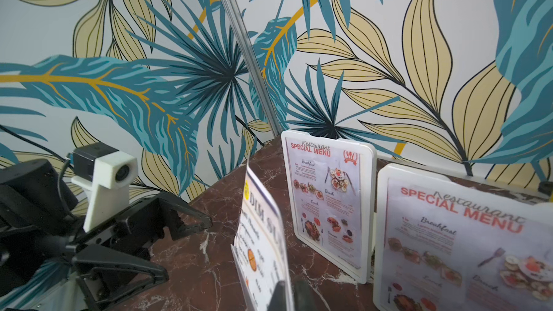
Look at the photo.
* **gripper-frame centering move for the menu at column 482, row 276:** 16.5 cm to the right and 6.7 cm down
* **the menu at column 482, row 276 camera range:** 17.8 cm
